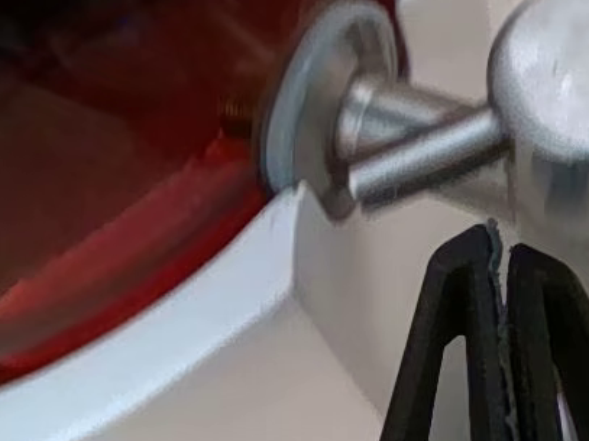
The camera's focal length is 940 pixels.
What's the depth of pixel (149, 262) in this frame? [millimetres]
Its depth is about 158 mm.

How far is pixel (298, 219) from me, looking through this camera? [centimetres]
15.9 cm.

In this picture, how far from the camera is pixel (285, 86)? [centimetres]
It's roughly 15.4 cm from the lens.

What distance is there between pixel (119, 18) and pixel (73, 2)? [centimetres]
Around 0.7 cm, point to point.

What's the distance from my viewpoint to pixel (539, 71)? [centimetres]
It's 11.7 cm away.

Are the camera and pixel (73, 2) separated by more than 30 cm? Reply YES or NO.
NO.

